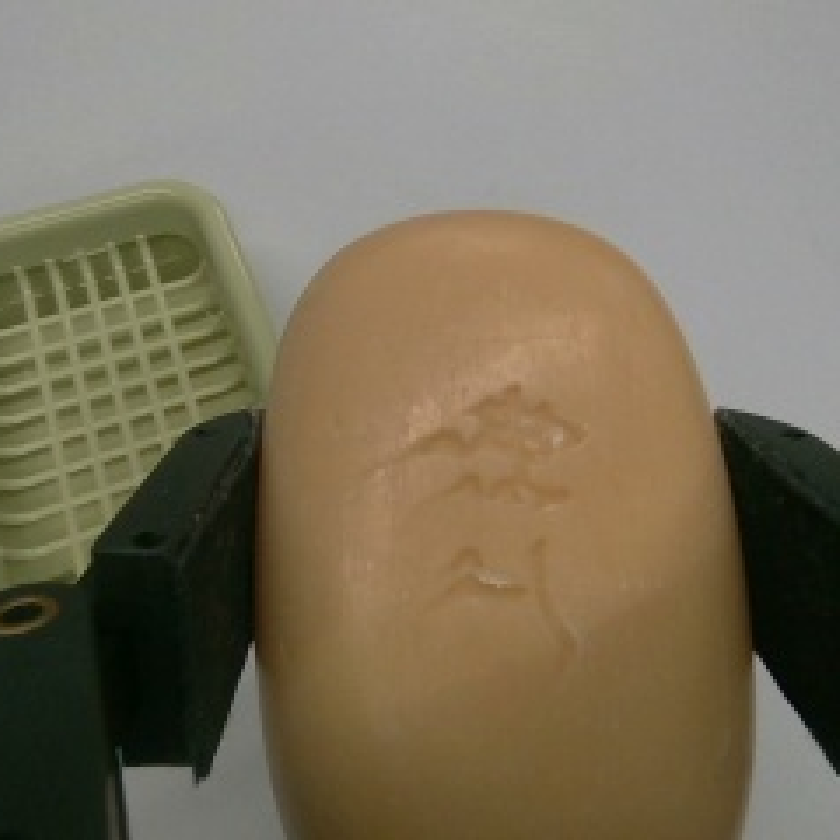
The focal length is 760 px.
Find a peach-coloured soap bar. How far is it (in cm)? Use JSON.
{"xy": [505, 628], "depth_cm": 7.3}
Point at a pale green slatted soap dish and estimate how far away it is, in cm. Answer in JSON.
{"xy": [96, 337], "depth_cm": 21.1}
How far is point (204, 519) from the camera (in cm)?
7.4
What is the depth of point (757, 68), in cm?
30.0
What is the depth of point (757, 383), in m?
0.226
